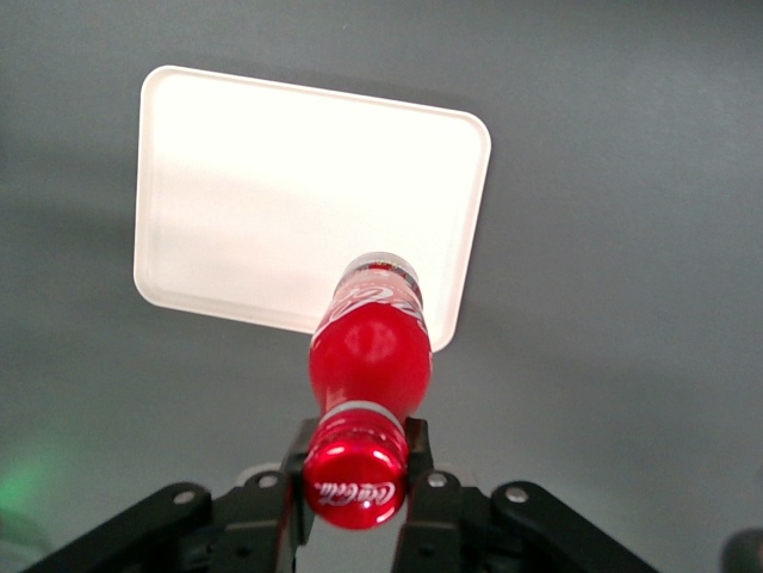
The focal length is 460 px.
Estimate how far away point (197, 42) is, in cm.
48.6
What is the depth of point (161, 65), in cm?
49.4
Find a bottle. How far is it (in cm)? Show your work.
Pixel: (370, 345)
Opposite edges: (312, 388), (424, 393)
Size in the image = √((424 − 312)² + (393 − 388)²) = 112 px
True size ≈ 4.2 cm
Distance from the camera = focal length × true size / size in the image = 460 × 4.2 / 112 = 17.2 cm
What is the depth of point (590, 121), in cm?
48.1
